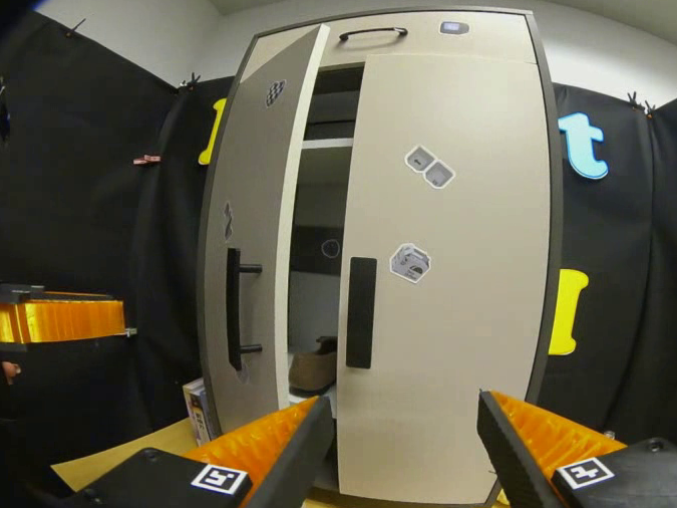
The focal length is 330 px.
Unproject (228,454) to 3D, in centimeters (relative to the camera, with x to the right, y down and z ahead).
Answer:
(-4.4, 8.0, 8.9)

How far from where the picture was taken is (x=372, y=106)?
362mm

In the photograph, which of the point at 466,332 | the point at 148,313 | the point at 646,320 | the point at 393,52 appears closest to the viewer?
the point at 466,332

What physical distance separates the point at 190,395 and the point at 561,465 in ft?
2.263

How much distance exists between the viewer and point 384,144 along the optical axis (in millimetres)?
358

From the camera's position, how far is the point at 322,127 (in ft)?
2.605

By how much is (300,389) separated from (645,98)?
65.89 inches

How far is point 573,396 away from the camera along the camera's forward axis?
0.746 meters

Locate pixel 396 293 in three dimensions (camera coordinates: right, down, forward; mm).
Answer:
(64, 50, 352)

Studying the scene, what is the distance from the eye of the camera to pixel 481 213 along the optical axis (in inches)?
13.03

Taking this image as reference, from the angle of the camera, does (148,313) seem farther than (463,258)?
Yes

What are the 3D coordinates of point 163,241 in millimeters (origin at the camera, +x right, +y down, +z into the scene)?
(-657, -53, 1070)

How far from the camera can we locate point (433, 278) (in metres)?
0.343

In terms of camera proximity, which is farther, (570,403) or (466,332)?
(570,403)

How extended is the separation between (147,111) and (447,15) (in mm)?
1156

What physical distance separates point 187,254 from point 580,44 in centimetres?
189.1

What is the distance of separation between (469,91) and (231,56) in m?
1.300

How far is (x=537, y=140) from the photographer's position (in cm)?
31.5

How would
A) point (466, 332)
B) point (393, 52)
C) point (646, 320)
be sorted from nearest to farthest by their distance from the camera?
1. point (466, 332)
2. point (393, 52)
3. point (646, 320)

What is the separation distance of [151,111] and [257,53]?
31.67 inches

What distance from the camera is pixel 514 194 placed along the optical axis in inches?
12.69

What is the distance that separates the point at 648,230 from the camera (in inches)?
26.89

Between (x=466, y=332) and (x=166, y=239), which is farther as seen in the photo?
(x=166, y=239)
